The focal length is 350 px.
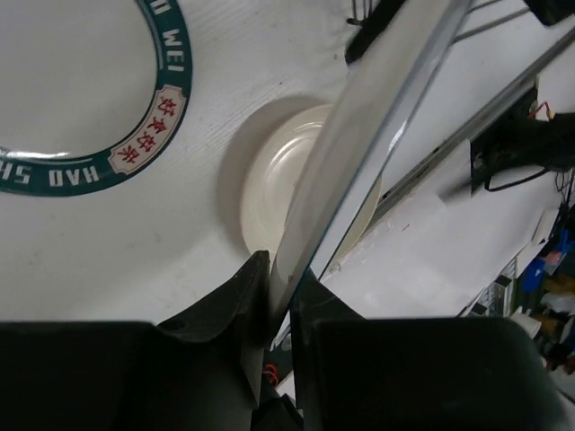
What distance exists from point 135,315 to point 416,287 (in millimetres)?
505

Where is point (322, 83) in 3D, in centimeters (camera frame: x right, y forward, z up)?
(3.3, 36.0, 14.1)

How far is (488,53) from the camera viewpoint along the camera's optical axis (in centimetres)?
51.1

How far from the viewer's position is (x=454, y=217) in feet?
2.092

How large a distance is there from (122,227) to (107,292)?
6.4 cm

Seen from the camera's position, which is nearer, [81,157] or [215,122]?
[81,157]

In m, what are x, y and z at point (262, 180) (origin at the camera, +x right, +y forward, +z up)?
(-0.028, 0.362, 0.042)

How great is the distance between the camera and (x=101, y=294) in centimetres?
30.9

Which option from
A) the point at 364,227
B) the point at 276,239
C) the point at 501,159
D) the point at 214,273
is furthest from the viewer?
the point at 501,159

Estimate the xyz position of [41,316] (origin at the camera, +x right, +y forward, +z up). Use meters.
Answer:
(-0.205, 0.286, -0.079)

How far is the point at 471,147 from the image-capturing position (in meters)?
0.574

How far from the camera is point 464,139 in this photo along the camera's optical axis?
554 millimetres

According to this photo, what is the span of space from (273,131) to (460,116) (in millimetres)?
339

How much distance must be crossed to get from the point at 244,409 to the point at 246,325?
2.1cm

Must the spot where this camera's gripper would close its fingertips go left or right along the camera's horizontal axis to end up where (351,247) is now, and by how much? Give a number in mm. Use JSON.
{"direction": "right", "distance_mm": 88}

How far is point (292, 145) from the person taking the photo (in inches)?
14.44

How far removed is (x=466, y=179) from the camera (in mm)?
608

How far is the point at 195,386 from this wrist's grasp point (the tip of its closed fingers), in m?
0.095

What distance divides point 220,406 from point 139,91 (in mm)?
253

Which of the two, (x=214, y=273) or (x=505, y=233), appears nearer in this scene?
(x=214, y=273)

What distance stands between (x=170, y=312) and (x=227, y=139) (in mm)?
185

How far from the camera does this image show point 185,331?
67mm

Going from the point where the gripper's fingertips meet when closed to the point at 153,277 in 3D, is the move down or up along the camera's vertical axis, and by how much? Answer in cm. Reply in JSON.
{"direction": "down", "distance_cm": 3.7}

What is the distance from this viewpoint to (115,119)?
0.258 m

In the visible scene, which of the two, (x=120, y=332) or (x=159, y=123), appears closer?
(x=120, y=332)

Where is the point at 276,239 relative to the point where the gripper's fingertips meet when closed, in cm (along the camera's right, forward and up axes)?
(-1.0, 25.6, -0.5)

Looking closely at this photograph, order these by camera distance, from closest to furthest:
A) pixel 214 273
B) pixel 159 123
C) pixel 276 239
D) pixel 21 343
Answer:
1. pixel 21 343
2. pixel 159 123
3. pixel 214 273
4. pixel 276 239
